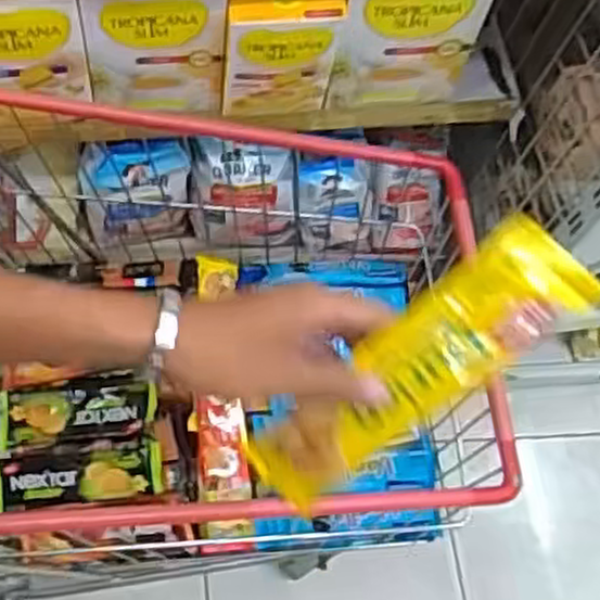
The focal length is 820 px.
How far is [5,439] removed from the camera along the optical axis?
2.901 feet

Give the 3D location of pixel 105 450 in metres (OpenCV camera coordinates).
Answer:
(-0.209, 0.160, 0.870)

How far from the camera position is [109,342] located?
1.335 ft

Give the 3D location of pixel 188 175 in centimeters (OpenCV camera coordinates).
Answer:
(-14.3, -15.9, 102.6)

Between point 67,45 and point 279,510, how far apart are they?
1.560 feet

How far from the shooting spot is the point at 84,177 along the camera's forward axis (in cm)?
98.0

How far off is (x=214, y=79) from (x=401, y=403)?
0.499 meters

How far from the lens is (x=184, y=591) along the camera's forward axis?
1241mm

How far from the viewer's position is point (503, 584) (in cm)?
141.2

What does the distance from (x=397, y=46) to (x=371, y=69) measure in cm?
4.1

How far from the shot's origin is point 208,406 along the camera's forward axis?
88.9 cm

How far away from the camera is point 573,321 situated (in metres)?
1.241

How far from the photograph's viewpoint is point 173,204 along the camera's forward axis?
41.44 inches

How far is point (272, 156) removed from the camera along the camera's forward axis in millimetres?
1031

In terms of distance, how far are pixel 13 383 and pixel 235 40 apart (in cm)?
44.7

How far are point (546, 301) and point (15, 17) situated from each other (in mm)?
547

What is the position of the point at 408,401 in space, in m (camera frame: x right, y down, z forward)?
(0.055, 0.053, 0.462)
